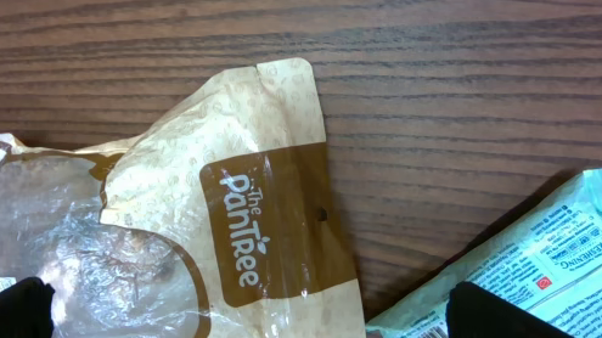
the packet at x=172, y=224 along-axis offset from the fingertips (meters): 0.083
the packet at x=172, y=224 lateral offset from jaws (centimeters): left 4.1
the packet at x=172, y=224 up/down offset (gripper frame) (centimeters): down 3.5
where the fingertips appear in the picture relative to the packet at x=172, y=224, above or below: below
